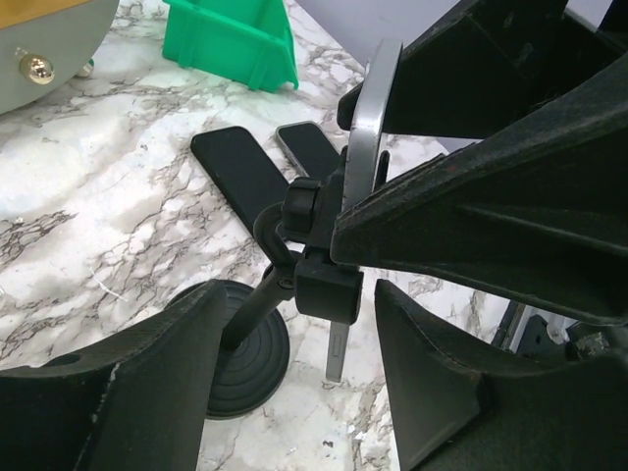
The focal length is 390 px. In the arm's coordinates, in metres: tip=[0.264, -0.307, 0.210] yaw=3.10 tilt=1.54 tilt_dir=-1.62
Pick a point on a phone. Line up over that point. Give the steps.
Phone: at (228, 152)
Going straight down, the gripper lands at: (299, 289)
Gap right in the image ≈ -0.022 m
Gap up in the image ≈ 0.257 m
Image right, in the arm's axes = (cos(yaw), sin(yaw)) = (cos(3.10), sin(3.10)) = (-0.999, 0.042)
Image up, in the arm's axes = (-sin(yaw), cos(yaw)) = (-0.042, -0.999)
Move = gap right × image right + gap up × image up = -0.022 × (-0.999, 0.042) + 0.257 × (-0.042, -0.999) = (0.011, -0.258) m
Goal = tip + move = (0.264, -0.307) + (0.011, -0.258) = (0.275, -0.565) m
Distance to move = √(0.011² + (-0.258)²) = 0.258 m
Lined up before moving (within 0.02 m)? 0.258 ≥ 0.02, so no
